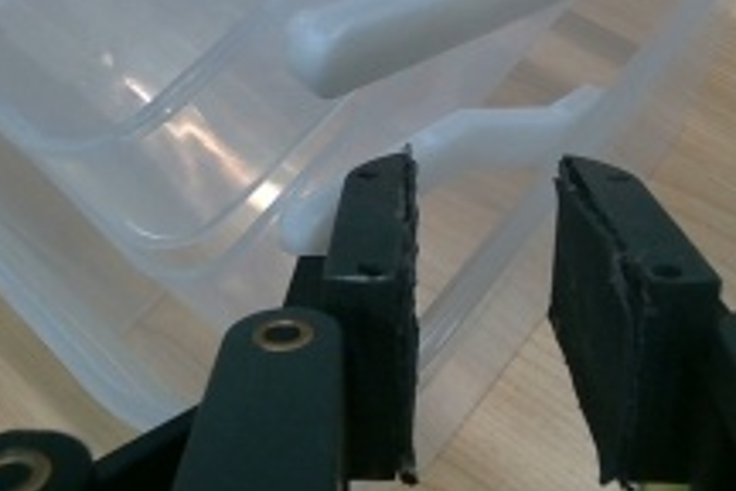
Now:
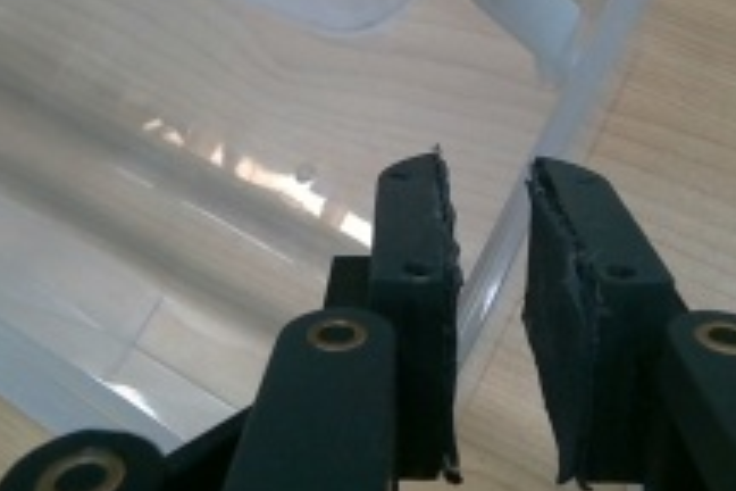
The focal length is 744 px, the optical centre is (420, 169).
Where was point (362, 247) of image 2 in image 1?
hidden
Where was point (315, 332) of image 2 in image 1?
on the gripper
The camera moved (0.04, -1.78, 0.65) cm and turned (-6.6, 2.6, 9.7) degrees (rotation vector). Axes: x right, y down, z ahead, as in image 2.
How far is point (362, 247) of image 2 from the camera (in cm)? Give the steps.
Match in image 1: hidden, so can't triangulate
Depth by eye ≈ 21.9 cm
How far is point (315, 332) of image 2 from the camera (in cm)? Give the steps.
Match in image 1: it moves with the camera, so can't triangulate
Depth by eye ≈ 7.3 cm
